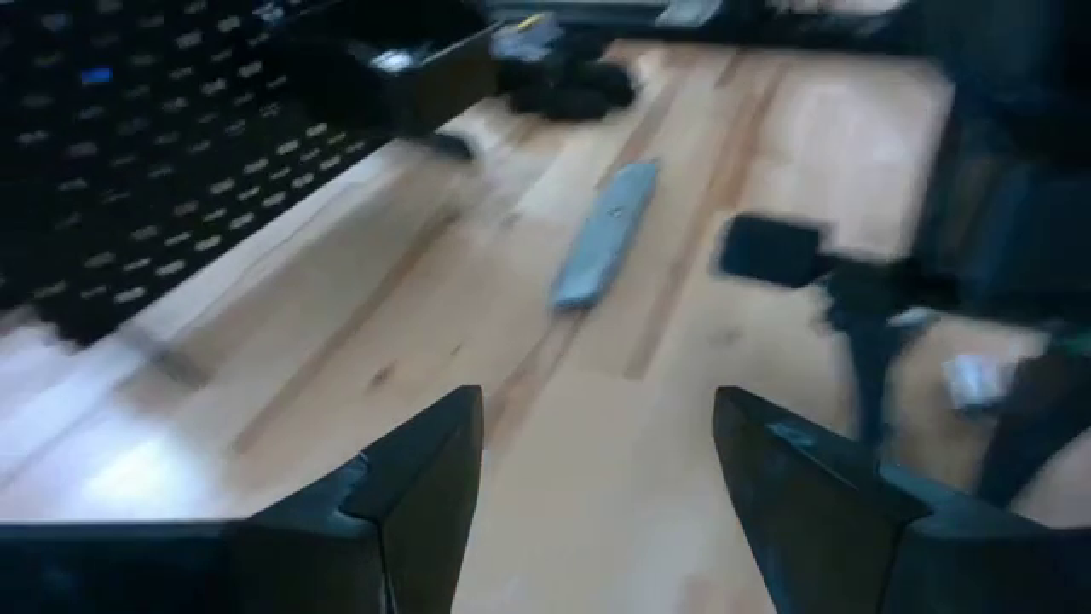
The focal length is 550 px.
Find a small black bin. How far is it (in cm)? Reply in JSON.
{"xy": [387, 62], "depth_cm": 29.1}
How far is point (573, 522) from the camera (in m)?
0.226
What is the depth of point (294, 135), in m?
0.362
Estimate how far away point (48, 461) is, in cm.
27.2
